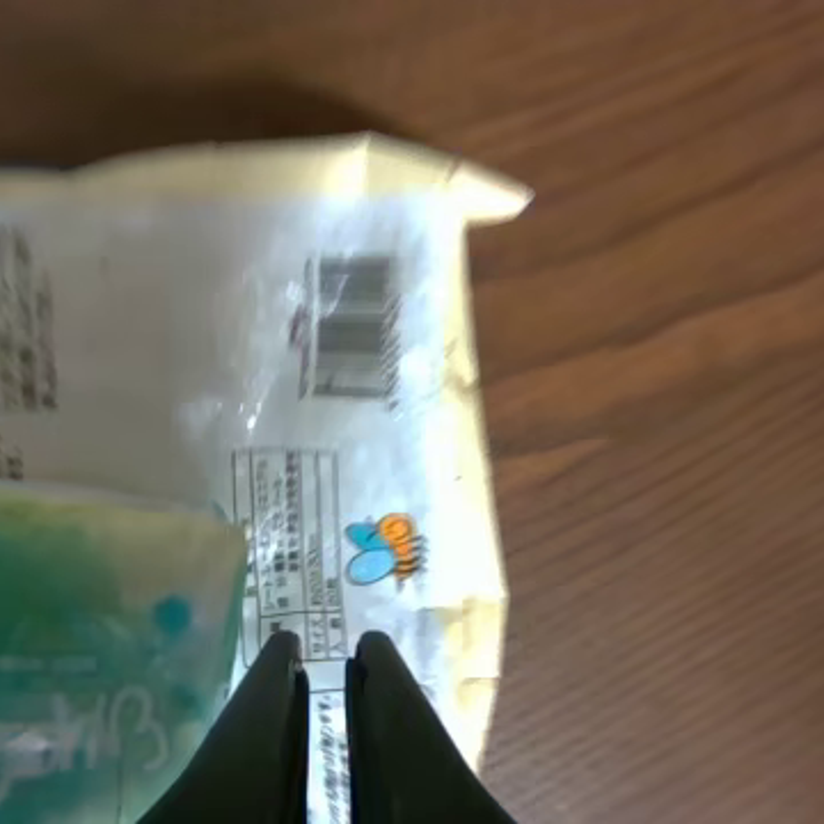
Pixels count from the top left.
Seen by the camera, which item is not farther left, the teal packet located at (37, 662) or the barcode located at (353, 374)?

the barcode

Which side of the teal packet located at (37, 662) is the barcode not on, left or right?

left

